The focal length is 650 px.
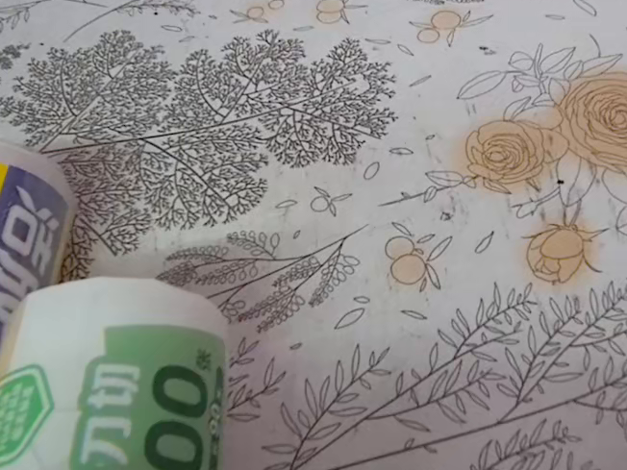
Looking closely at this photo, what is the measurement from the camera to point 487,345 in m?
0.172

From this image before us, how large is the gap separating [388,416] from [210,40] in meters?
0.160

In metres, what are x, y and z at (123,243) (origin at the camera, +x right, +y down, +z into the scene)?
(-0.056, 0.002, 0.216)

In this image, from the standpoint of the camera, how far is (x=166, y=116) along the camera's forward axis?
0.798ft

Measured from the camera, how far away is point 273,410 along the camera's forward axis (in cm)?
17.6

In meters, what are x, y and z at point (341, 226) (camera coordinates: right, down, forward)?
(0.010, -0.003, 0.203)

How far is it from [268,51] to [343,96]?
3.9cm

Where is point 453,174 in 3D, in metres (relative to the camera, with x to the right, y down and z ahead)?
(0.047, -0.019, 0.206)

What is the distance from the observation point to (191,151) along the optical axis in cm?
23.2

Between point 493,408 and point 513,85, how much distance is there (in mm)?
112

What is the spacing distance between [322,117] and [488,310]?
91 mm

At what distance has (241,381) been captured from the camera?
18.3 centimetres

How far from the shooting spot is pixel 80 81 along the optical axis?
0.262 m

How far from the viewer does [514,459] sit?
155 millimetres

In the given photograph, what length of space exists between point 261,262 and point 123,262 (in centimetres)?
4.2

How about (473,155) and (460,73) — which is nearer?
(473,155)

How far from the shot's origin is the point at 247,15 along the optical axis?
26.8cm

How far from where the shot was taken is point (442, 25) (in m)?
0.246

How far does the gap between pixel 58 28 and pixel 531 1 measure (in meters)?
0.191
